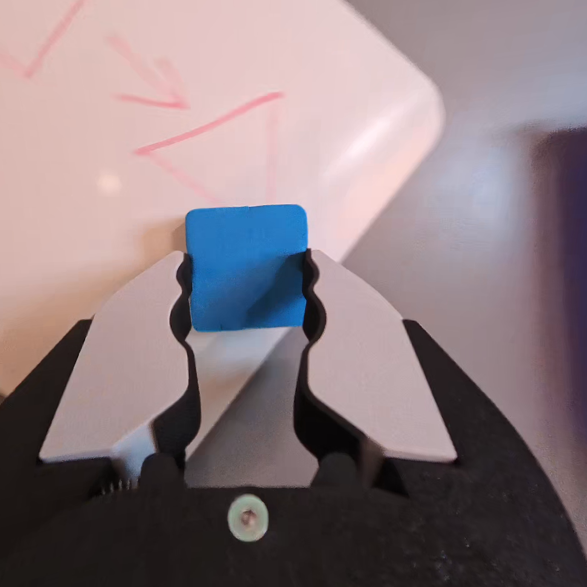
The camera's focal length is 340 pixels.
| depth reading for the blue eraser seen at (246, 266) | 0.134 m |
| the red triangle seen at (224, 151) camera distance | 0.149 m |
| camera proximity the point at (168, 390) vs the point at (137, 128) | the point at (168, 390) |
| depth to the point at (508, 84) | 0.171 m |
